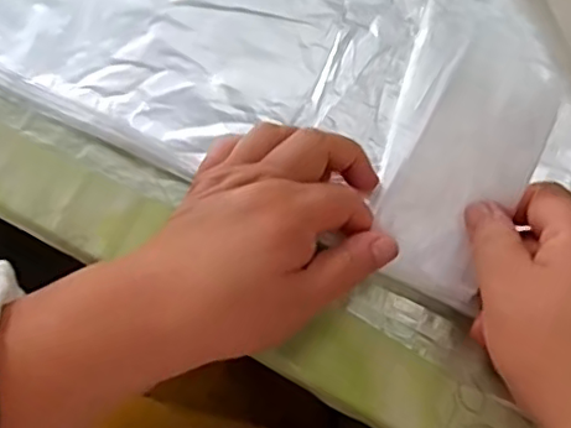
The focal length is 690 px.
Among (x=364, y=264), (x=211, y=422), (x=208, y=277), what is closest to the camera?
(x=208, y=277)

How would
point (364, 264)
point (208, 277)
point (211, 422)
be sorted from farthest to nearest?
point (211, 422) > point (364, 264) > point (208, 277)

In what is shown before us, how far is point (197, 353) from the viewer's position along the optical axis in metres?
0.331

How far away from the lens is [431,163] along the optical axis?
0.357 m

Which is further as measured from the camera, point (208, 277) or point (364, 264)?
point (364, 264)

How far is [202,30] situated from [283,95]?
0.069m

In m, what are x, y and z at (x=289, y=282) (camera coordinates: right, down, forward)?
(0.002, 0.032, 0.339)

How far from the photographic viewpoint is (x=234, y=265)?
32.6 cm

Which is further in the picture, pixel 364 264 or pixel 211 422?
pixel 211 422

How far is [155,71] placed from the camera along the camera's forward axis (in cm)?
41.8

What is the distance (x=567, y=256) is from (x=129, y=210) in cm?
23.2

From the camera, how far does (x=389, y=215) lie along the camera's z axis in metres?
0.366

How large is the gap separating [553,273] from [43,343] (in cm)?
22.2

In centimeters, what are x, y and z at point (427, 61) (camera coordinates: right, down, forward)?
(8.7, -9.4, 41.6)

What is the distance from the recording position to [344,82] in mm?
414

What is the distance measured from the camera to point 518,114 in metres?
0.327

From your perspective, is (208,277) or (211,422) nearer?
(208,277)

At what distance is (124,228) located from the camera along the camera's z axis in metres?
0.395

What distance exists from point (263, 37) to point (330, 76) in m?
0.050

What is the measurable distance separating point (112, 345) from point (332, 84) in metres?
0.201

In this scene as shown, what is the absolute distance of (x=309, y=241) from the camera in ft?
1.118

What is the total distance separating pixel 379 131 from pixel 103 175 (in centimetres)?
16.5

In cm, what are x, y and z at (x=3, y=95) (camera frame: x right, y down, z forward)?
(-17.3, -7.3, 41.7)
